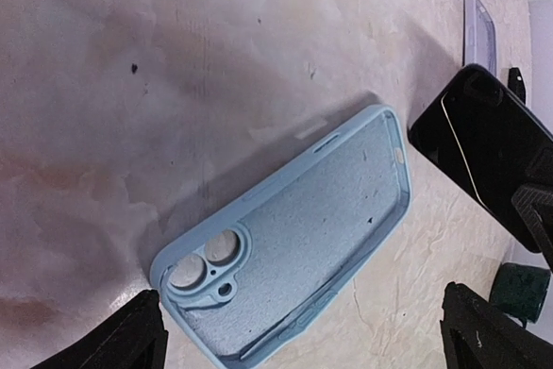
gripper approach offset of the phone at (x=477, y=132): 109 millimeters
required lateral move for the phone at (x=477, y=132): right
gripper line to the phone at (x=477, y=132), vertical (wrist cam): 11 millimeters up
